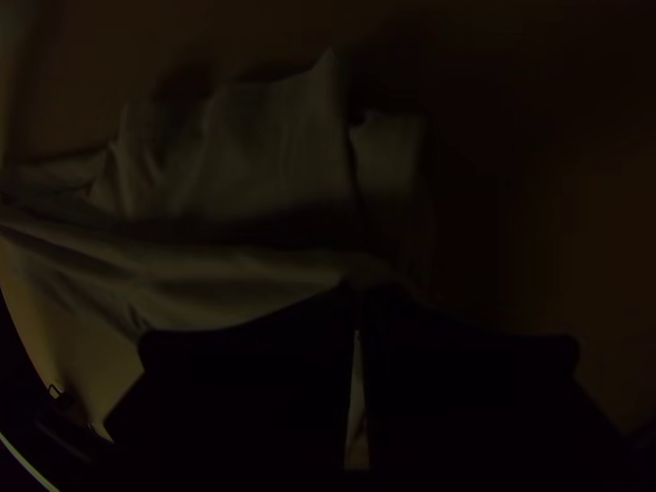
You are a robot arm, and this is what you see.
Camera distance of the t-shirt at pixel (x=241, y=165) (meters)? Roughly 0.130m
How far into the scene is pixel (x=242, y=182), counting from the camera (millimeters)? Roughly 132mm
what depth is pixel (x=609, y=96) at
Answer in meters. Roughly 0.098m
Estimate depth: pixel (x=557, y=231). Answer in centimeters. Roughly 13.1cm
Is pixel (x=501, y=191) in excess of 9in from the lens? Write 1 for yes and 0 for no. 0
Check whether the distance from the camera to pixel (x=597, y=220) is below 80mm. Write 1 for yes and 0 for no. 0
